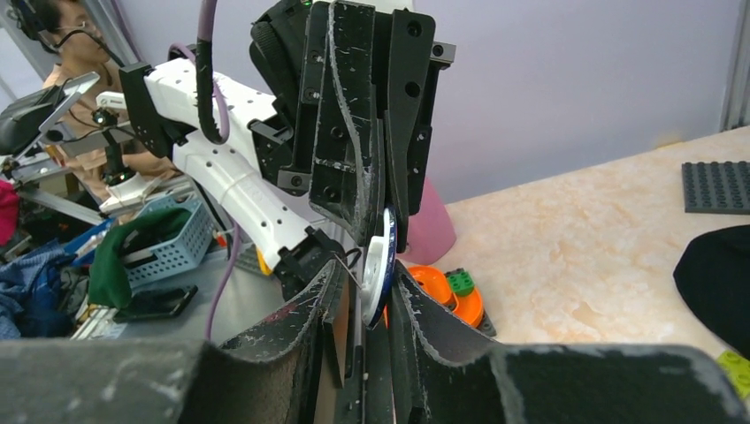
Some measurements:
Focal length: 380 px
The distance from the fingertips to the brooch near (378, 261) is 3 centimetres.
